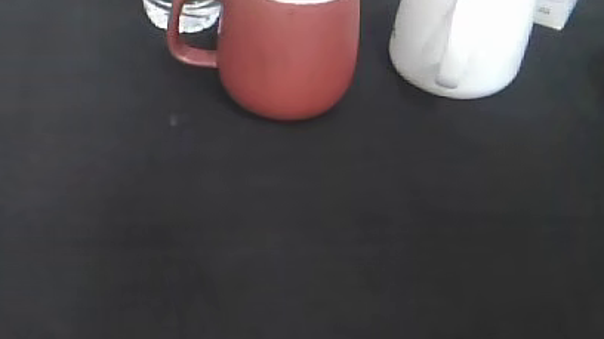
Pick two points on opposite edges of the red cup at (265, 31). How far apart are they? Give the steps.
Physical span ≈ 12.2 cm
Opposite edges: (168, 31), (358, 31)
Apparent span = 358 - 168 = 190 px
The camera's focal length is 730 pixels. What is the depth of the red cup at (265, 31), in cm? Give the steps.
Depth = focal length × physical span / apparent span = 730 × 12.2 / 190 = 46.9 cm
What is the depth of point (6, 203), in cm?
40.0
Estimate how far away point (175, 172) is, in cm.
42.4
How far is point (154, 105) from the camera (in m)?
0.47
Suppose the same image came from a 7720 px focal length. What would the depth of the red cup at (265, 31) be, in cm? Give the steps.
Depth = focal length × physical span / apparent span = 7720 × 12.2 / 190 = 495.7 cm
